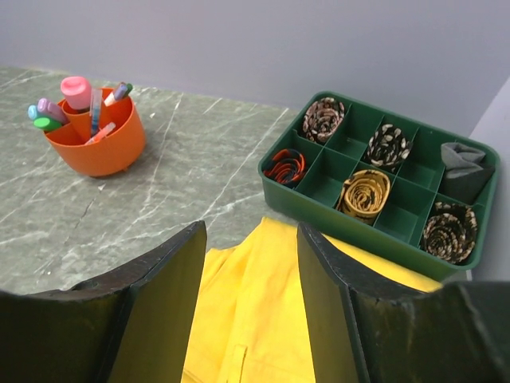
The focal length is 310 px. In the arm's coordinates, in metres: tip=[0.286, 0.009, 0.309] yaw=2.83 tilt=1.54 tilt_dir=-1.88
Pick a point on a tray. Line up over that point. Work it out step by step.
Tray: pixel (311, 209)
Spot straight below the gripper: (263, 348)
Error right in the picture ≈ 0.066 m
Error up in the picture ≈ 0.173 m
Picture right, in the arm's axes = (cos(yaw), sin(yaw)) = (cos(2.83), sin(2.83)) = (-0.952, 0.307)
Picture up, in the arm's axes = (-sin(yaw), cos(yaw)) = (-0.307, -0.952)
Move = error right × picture right + error up × picture up = 0.066 × (-0.952, 0.307) + 0.173 × (-0.307, -0.952) = (-0.116, -0.144) m
New position = tip + move = (0.286, 0.009) + (-0.116, -0.144) = (0.170, -0.135) m
Distance to move = √((-0.116)² + (-0.144)²) = 0.185 m
Already lined up (within 0.02 m)? 0.185 ≥ 0.02, so no
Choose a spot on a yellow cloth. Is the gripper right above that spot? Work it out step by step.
Yellow cloth: pixel (249, 337)
Spot straight below the gripper: (263, 348)
Error right in the picture ≈ -0.017 m
Error up in the picture ≈ 0.011 m
Picture right, in the arm's axes = (cos(yaw), sin(yaw)) = (cos(2.83), sin(2.83)) = (-0.952, 0.307)
Picture up, in the arm's axes = (-sin(yaw), cos(yaw)) = (-0.307, -0.952)
Move = error right × picture right + error up × picture up = -0.017 × (-0.952, 0.307) + 0.011 × (-0.307, -0.952) = (0.013, -0.016) m
New position = tip + move = (0.286, 0.009) + (0.013, -0.016) = (0.299, -0.007) m
Distance to move = √(0.013² + (-0.016)²) = 0.021 m
Lined up (within 0.02 m)? 0.021 ≥ 0.02, so no
